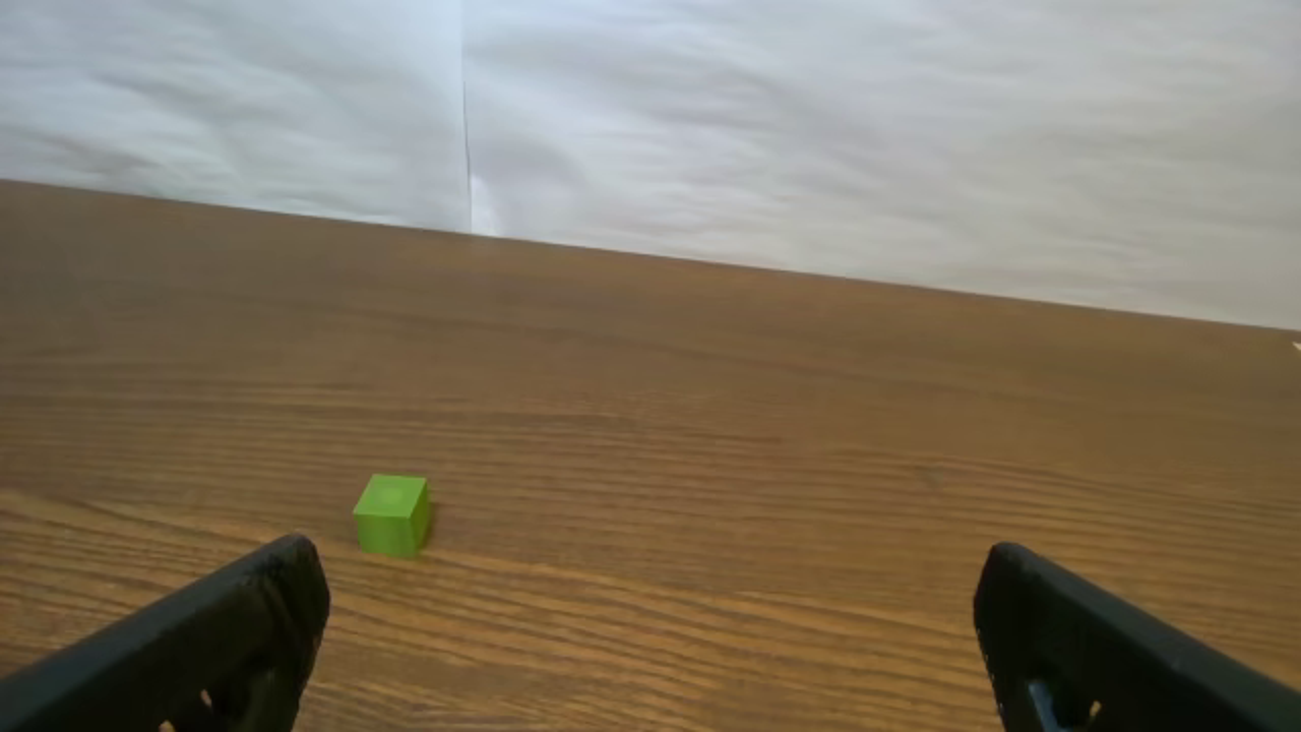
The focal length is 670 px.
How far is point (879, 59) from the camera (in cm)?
52.4
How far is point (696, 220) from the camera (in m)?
0.613
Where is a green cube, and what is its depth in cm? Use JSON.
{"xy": [391, 511], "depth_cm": 30.6}
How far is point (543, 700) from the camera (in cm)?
26.0
